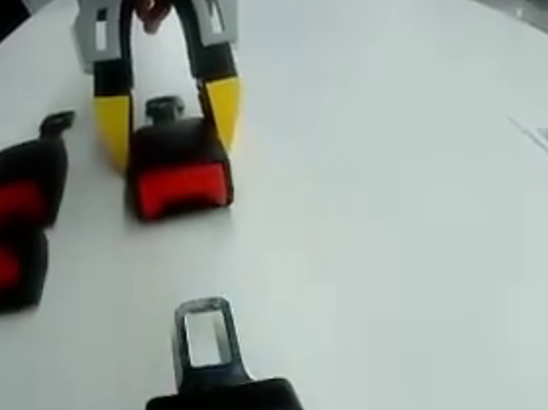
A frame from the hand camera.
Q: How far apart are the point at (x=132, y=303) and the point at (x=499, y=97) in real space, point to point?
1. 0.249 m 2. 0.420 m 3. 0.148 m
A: 2.
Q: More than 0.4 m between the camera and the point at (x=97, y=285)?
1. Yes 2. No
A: 2.
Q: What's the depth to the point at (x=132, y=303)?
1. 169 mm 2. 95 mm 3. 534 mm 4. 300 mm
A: 1.
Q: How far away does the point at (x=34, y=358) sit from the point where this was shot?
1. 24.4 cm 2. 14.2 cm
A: 2.
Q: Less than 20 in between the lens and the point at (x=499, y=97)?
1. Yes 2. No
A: 1.
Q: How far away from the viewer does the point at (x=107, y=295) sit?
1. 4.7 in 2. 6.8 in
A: 2.
